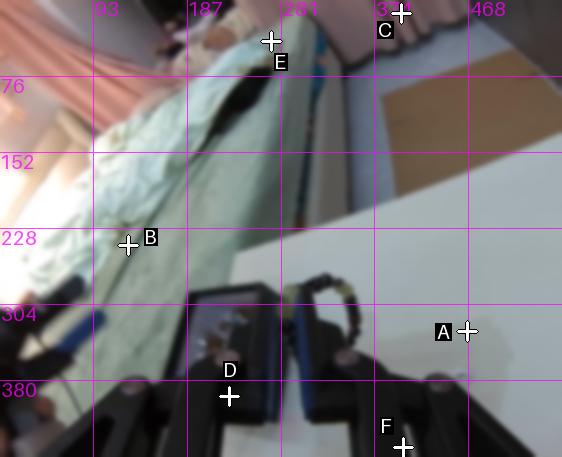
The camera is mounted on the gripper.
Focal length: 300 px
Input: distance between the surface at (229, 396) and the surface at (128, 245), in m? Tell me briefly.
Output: approx 0.728 meters
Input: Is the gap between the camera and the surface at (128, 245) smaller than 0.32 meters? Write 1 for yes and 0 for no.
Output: 0
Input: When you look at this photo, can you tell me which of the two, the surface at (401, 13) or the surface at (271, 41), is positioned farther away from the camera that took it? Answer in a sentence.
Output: The surface at (401, 13) is farther.
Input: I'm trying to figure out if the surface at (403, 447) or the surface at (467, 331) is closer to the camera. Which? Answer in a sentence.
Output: That's the surface at (403, 447).
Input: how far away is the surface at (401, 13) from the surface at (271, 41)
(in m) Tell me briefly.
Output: ~0.855 meters
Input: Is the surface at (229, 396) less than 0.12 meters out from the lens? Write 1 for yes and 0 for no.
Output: 1
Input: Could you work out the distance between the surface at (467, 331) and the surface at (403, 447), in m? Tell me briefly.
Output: About 0.171 meters, straight-line.
